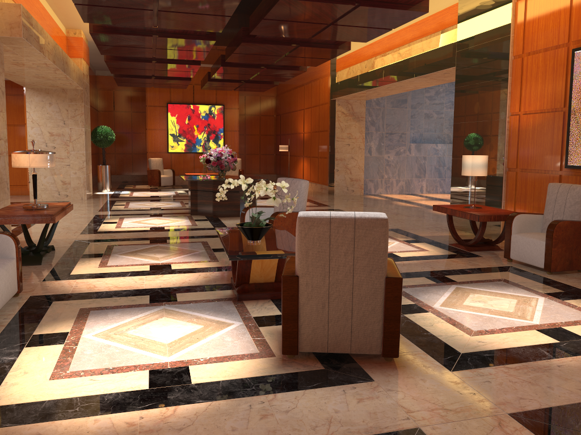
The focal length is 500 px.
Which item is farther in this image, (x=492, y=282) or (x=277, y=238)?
(x=492, y=282)

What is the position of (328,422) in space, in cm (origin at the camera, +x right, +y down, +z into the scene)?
(19, 111, 248)

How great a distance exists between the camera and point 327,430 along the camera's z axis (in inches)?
94.8

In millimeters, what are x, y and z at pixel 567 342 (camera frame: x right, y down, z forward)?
(1943, 1024, 3533)

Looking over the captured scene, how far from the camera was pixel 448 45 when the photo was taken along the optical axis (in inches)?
341

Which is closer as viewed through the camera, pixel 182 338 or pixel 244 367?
pixel 244 367

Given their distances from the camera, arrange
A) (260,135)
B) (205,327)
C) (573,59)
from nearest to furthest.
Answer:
(205,327) → (573,59) → (260,135)

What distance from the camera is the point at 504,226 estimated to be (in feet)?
21.5

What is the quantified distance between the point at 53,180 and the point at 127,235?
5946 millimetres

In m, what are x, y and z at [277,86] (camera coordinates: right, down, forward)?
(-0.52, -4.55, 20.54)

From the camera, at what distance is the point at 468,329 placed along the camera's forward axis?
377 cm

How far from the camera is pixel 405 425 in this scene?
246 cm

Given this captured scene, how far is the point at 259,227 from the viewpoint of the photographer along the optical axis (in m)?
4.41

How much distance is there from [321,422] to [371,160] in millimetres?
12711

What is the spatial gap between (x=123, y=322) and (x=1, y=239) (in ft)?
4.76

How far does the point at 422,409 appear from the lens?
8.57 ft

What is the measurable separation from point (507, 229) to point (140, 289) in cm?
425

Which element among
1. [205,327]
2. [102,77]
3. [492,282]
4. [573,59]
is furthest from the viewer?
[102,77]

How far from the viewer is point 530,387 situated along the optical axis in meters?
2.87

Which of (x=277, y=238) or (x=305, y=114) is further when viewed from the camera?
(x=305, y=114)

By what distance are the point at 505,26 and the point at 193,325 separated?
6218mm

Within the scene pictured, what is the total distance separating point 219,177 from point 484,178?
505 centimetres

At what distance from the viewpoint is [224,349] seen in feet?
11.0
